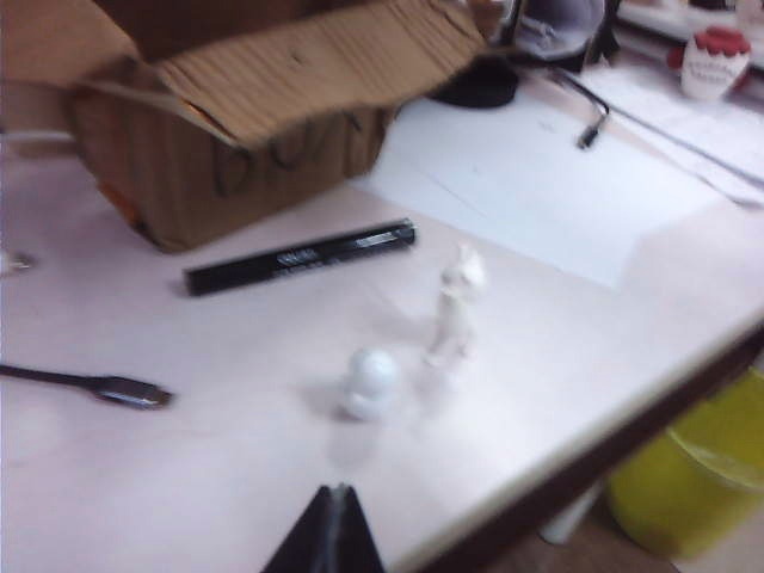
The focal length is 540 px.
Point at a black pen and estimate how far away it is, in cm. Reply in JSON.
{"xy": [301, 256], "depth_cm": 31.2}
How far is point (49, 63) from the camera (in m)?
0.21
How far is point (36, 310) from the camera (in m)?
0.28
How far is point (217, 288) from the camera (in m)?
0.30
